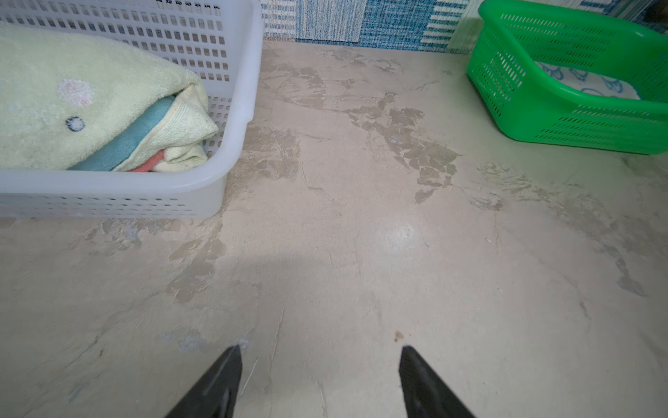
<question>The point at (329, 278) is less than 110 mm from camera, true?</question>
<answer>No.</answer>
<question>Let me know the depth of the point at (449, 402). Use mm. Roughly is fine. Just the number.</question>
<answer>64</answer>
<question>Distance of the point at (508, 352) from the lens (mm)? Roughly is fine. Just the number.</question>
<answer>211</answer>
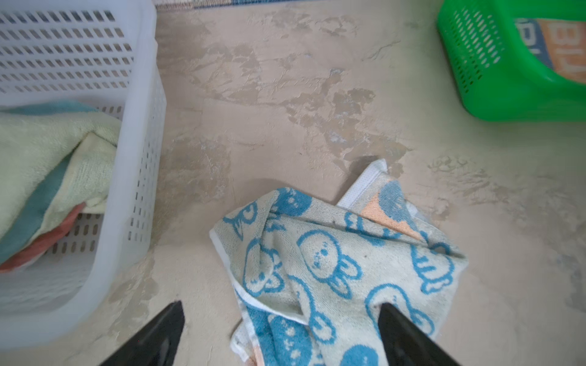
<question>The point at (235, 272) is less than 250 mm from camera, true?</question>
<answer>Yes.</answer>
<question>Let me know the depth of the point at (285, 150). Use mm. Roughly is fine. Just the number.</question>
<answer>262</answer>
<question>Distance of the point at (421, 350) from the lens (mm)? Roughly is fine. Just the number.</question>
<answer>63</answer>
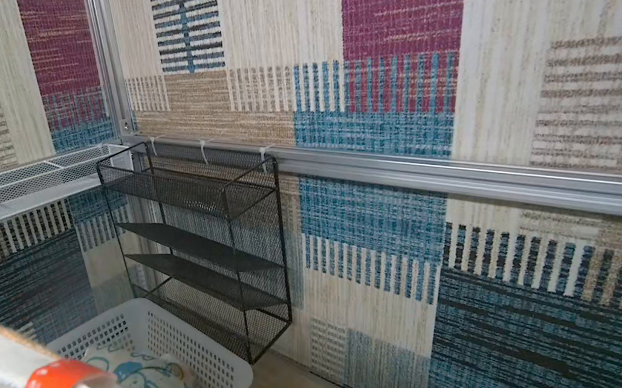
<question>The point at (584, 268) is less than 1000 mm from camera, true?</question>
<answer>Yes.</answer>
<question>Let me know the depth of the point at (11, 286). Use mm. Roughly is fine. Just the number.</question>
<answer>662</answer>
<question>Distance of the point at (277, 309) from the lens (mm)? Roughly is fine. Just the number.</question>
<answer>758</answer>
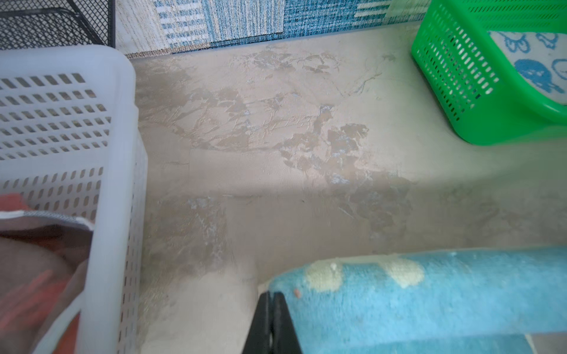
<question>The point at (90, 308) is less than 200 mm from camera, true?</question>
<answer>Yes.</answer>
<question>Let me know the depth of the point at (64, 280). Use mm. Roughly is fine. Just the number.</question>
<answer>121</answer>
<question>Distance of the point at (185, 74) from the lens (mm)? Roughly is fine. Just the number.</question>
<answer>297</answer>
